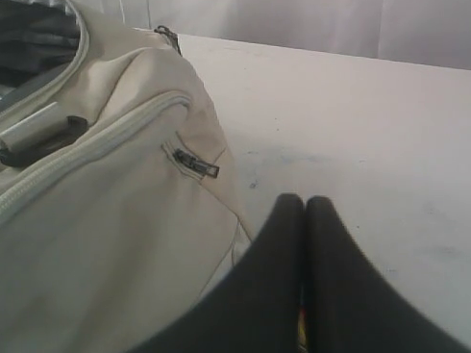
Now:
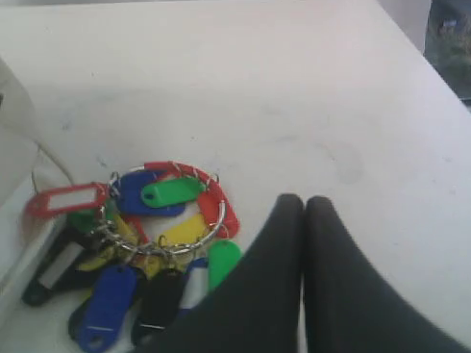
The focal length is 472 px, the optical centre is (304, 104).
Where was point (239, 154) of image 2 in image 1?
[400, 258]
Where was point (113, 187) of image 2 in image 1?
hidden
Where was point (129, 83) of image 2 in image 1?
[306, 144]
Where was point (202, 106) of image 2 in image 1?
[369, 188]
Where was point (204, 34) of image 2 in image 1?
[377, 99]
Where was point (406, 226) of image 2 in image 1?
out of view
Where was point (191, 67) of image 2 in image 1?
[362, 138]
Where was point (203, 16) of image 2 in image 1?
[377, 77]
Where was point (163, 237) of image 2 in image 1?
hidden
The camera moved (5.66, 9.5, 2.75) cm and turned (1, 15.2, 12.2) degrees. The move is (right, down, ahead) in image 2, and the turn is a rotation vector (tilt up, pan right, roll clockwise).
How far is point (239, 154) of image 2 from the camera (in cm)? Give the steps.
In image 1: (400, 258)
Lens distortion: small
Corrected for the turn = (400, 258) rotated by (-1, -15.2, -12.2) degrees = (305, 253)
Shift in y = 253 - 154 = 99 px
Pixels from centre = 253 - 104 = 149 px
Depth = (focal length * move down - pixels from centre * move ahead) / shift = (472 * 9.5 - 149 * 2.75) / 99 = (4484 - 409.75) / 99 = 4074.25 / 99 = 41.2 cm
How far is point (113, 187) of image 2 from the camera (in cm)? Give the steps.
In image 1: hidden, so can't triangulate
Depth by eye ~ 34.8 cm
